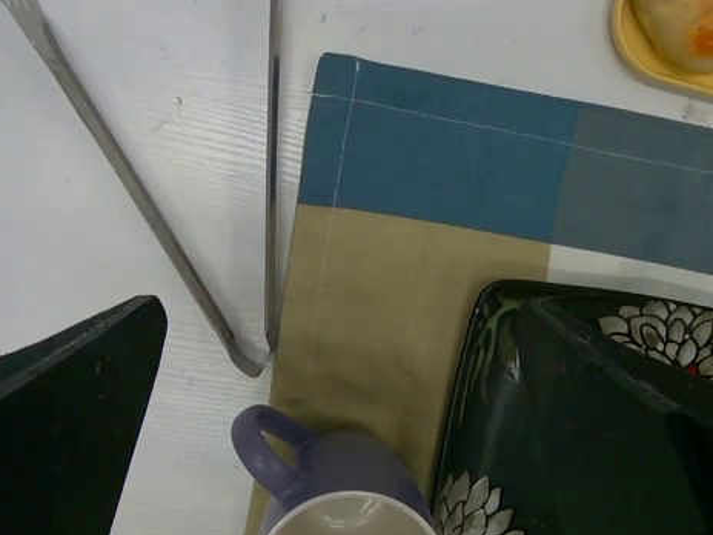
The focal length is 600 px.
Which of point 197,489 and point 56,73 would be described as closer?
point 56,73

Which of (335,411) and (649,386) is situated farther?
(335,411)

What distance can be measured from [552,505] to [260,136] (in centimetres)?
26.5

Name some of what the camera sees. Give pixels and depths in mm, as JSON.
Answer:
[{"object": "dark plate", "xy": [676, 325], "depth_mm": 328}, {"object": "placemat", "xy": [492, 156], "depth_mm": 329}]

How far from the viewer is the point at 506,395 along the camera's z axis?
33.5 centimetres

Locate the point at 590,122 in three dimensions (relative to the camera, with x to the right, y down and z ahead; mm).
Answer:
(131, -81, 331)

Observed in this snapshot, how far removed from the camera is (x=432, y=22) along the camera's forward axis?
0.321 metres

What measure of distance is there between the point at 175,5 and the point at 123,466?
26.1 centimetres

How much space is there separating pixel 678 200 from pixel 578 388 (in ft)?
0.906

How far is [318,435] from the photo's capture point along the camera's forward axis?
331mm

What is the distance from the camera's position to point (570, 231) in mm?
337

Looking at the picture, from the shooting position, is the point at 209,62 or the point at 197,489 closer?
the point at 209,62

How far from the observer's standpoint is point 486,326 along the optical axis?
322 mm

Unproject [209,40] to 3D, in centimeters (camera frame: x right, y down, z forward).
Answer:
(-7.8, -12.1, 31.5)

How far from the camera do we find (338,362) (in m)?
0.337

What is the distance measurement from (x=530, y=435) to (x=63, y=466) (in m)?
0.286

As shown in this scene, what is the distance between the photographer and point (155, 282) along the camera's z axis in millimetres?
329

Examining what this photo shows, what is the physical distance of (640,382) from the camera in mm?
91
